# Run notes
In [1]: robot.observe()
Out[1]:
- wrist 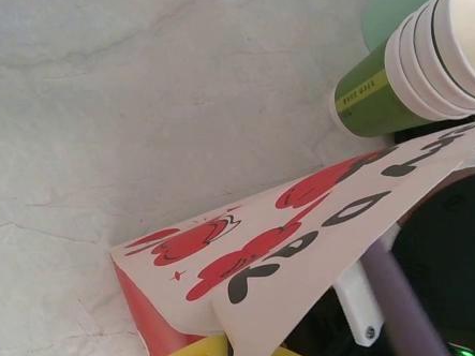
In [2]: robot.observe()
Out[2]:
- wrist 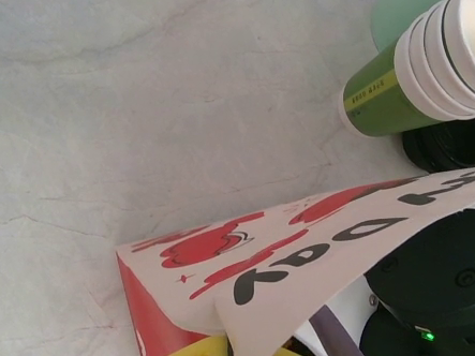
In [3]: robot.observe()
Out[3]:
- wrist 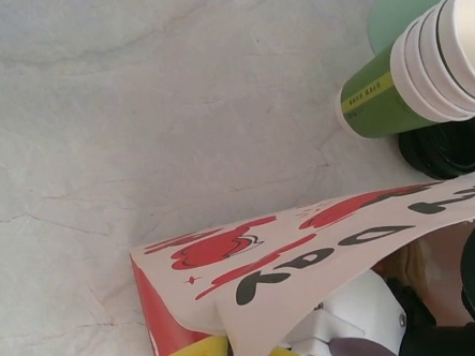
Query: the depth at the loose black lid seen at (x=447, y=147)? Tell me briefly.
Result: Around 0.423 m.
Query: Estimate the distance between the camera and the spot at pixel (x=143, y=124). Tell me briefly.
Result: That's 0.349 m.
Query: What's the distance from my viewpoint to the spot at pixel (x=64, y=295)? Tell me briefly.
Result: The depth is 0.304 m.
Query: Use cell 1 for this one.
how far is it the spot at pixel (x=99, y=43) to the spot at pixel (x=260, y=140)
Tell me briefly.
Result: Estimated: 0.156 m.
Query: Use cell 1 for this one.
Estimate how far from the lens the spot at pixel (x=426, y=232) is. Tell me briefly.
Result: It's about 0.132 m away.
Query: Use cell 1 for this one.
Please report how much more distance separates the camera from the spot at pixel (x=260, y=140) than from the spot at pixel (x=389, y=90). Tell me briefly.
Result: The spot at pixel (x=260, y=140) is farther by 0.057 m.
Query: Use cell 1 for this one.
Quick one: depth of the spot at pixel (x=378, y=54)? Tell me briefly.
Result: I'd estimate 0.332 m.
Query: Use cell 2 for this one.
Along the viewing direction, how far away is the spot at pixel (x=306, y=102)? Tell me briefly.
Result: The spot at pixel (x=306, y=102) sits about 0.401 m away.
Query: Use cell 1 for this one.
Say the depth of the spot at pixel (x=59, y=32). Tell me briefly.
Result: About 0.333 m.
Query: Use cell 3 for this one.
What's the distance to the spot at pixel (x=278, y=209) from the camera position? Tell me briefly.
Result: It's about 0.377 m away.
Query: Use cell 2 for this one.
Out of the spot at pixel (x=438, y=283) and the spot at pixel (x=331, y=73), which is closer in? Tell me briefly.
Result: The spot at pixel (x=438, y=283), it seems.
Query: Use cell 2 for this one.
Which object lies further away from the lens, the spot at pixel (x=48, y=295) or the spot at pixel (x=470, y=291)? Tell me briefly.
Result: The spot at pixel (x=48, y=295) is the farther one.
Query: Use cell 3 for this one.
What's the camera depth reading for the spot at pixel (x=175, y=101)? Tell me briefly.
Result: The depth is 0.363 m.
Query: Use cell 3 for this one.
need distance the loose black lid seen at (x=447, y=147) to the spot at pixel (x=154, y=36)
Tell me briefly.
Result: It comes to 0.301 m.
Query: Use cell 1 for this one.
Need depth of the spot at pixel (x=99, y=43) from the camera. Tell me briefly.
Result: The depth is 0.342 m.
